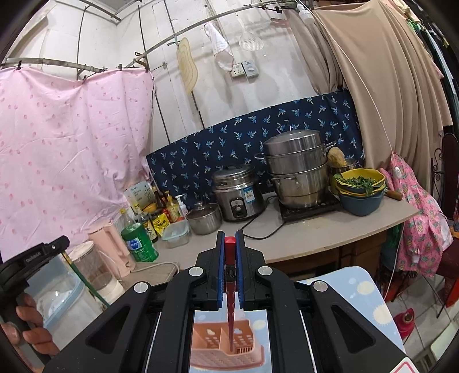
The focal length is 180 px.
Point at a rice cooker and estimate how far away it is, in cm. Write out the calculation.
Location: (239, 197)
Edge pixels: (216, 197), (258, 187)
Size in pixels = √((258 - 216)² + (197 - 187)²) = 43 px
Physical size ≈ 21.4 cm
Distance = focal length × physical size / size in pixels = 180 × 21.4 / 43 = 89.6 cm
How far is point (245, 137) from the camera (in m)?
1.024
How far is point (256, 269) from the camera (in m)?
0.079
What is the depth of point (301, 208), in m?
0.745
